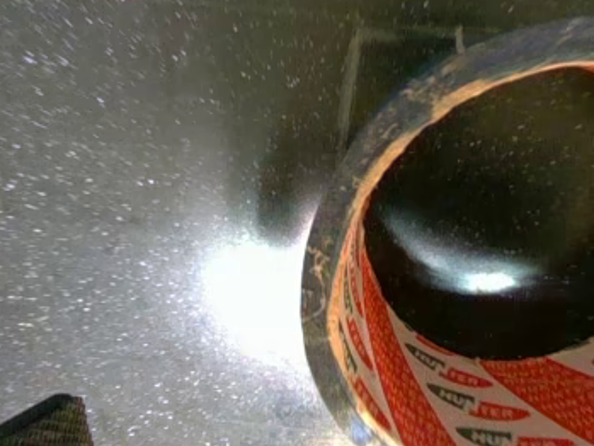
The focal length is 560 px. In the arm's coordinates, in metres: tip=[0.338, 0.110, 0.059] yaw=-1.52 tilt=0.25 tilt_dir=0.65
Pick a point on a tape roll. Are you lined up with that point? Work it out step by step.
Tape roll: at (572, 261)
Where the gripper would land: (350, 391)
Error right in the image ≈ 0.050 m
Error up in the image ≈ 0.011 m
Image right, in the arm's axes = (cos(yaw), sin(yaw)) = (cos(-1.52), sin(-1.52)) = (0.051, -0.999)
Image up, in the arm's axes = (-sin(yaw), cos(yaw)) = (0.999, 0.051)
Move = error right × image right + error up × image up = 0.050 × (0.051, -0.999) + 0.011 × (0.999, 0.051) = (0.014, -0.049) m
Target = tip + move = (0.338, 0.110) + (0.014, -0.049) = (0.352, 0.061) m
Length of the move = √(0.014² + (-0.049)²) = 0.051 m
Lined up (within 0.02 m)? 0.051 ≥ 0.02, so no
